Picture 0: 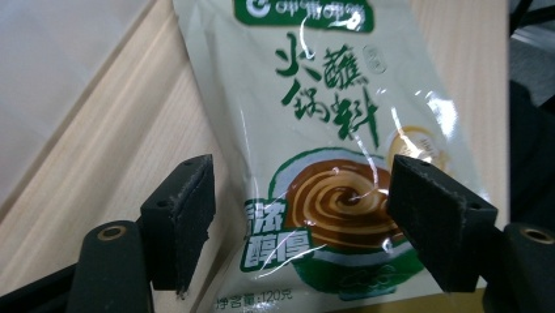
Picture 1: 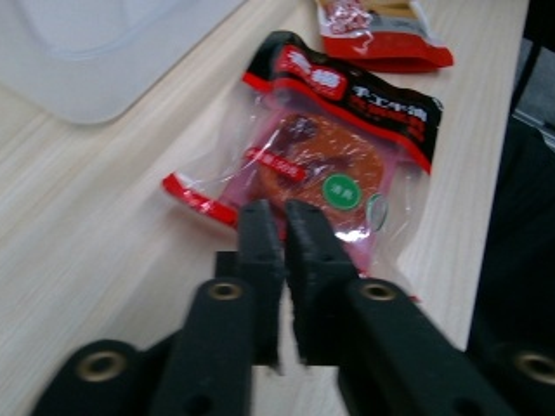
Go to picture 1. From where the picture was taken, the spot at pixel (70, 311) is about 14 centimeters away.
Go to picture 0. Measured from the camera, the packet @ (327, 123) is 12 centimeters away.
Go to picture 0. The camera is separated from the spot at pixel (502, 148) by 14 centimeters.
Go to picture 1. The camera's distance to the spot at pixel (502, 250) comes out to 31 centimeters.
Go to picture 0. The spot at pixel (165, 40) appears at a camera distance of 14 centimeters.
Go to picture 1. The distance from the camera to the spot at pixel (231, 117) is 20 centimeters.
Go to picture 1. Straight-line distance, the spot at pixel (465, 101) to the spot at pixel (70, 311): 26 centimeters.
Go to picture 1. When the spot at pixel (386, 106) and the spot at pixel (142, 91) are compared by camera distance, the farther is the spot at pixel (386, 106).
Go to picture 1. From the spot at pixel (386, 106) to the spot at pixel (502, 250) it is 17 centimeters.
